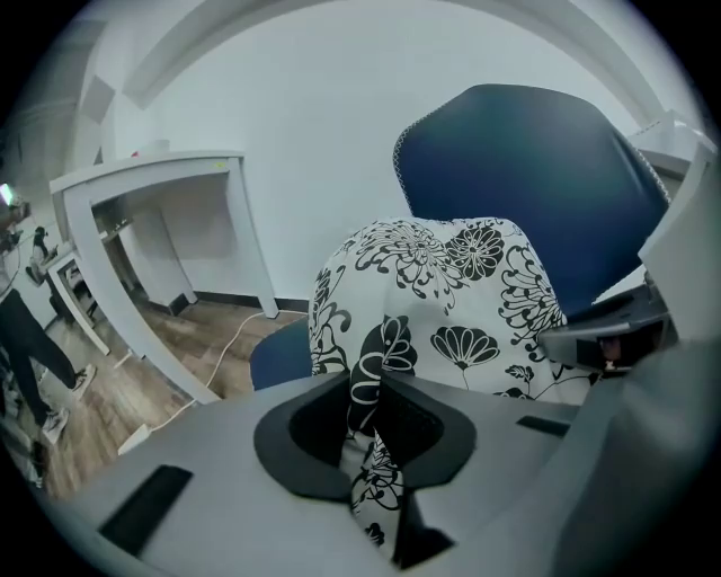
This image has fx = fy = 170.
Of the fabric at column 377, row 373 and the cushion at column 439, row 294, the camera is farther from the cushion.
